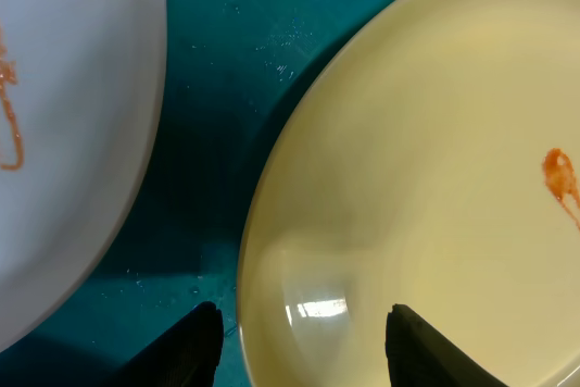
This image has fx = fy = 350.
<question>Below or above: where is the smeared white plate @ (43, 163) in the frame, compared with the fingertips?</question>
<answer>above</answer>
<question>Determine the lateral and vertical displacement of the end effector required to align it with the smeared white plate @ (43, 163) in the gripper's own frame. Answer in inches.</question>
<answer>left: 2.6, up: 1.6</answer>
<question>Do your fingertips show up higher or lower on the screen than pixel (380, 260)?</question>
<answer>lower</answer>
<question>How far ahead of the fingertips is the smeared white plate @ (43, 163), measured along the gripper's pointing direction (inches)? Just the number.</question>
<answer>0.5</answer>
